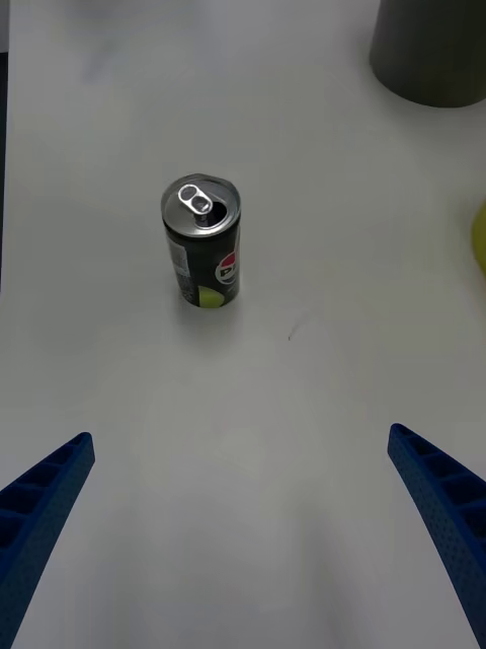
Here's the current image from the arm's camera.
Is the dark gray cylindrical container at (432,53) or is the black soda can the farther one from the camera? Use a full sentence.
Comparing how far the dark gray cylindrical container at (432,53) and the black soda can are from the camera, the farther is the dark gray cylindrical container.
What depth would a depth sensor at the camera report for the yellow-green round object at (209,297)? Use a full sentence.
The yellow-green round object at (209,297) is at a depth of 316 mm.
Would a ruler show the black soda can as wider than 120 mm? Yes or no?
No
